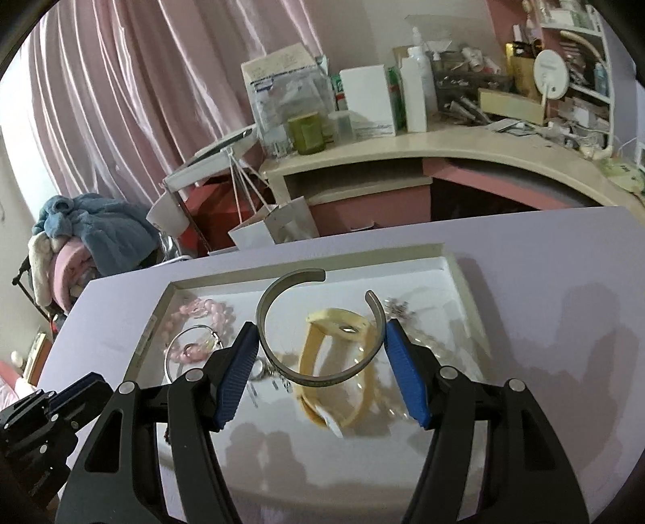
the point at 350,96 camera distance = 498 mm
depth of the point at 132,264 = 809 mm
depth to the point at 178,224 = 555 mm
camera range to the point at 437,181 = 546 mm
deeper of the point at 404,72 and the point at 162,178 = the point at 162,178
